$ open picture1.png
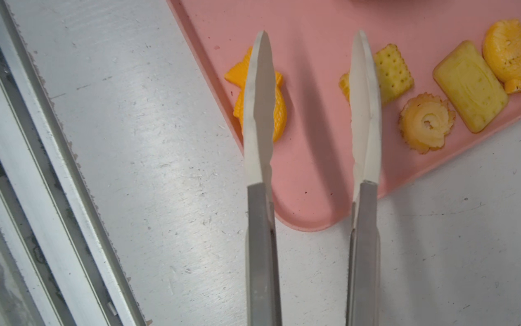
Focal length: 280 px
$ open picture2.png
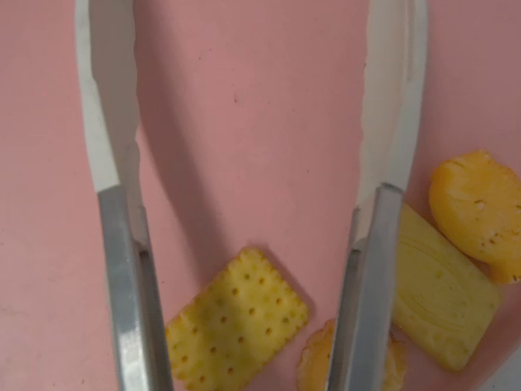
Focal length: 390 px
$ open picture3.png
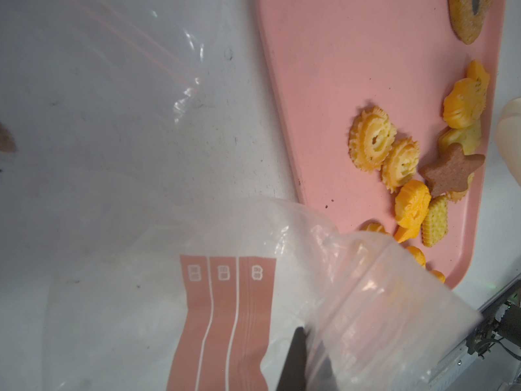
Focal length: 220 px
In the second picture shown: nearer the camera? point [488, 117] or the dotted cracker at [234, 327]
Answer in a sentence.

Weighing point [488, 117] against the dotted cracker at [234, 327] for camera distance, the nearer is the dotted cracker at [234, 327].

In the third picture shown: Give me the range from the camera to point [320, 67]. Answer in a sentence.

The distance between the lens and point [320, 67] is 136 mm.

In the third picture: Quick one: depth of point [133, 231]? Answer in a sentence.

Along the camera's viewing axis, point [133, 231] is 123 mm out.

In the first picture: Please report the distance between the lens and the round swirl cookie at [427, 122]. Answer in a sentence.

The camera sees the round swirl cookie at [427, 122] at a depth of 197 mm.

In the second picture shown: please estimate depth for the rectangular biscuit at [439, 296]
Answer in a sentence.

The rectangular biscuit at [439, 296] sits 185 mm from the camera.

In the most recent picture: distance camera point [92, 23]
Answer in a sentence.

Measured from the camera, point [92, 23] is 102 mm away.

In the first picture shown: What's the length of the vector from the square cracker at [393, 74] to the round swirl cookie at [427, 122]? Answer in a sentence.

The direct distance between the square cracker at [393, 74] and the round swirl cookie at [427, 122] works out to 41 mm.

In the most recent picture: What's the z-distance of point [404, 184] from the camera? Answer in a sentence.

The estimated depth of point [404, 184] from the camera is 174 mm.

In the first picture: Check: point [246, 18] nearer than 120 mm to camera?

no

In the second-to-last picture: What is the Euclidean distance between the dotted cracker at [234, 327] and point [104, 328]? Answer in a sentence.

Measured point to point, the dotted cracker at [234, 327] and point [104, 328] are 56 mm apart.

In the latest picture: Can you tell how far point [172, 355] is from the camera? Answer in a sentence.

The range from the camera to point [172, 355] is 143 mm.

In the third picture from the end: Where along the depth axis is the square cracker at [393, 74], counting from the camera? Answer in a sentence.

The range from the camera to the square cracker at [393, 74] is 203 mm.

